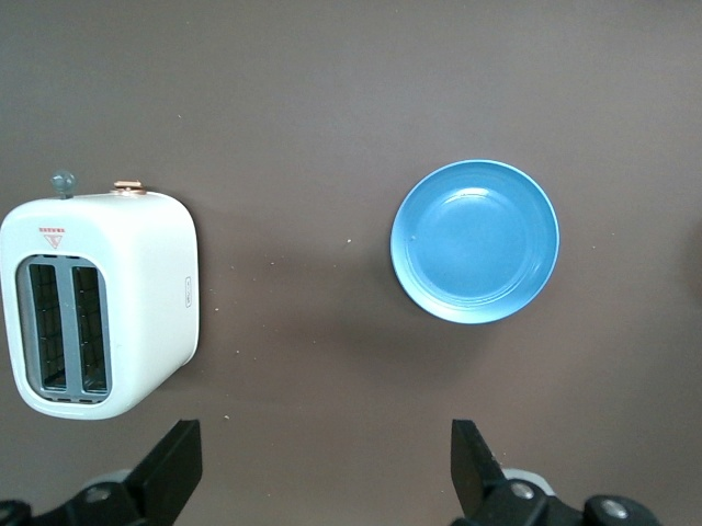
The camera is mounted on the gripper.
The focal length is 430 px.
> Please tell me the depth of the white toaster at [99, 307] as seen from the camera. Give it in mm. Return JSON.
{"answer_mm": 434}
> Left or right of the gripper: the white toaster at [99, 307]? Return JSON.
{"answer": "left"}
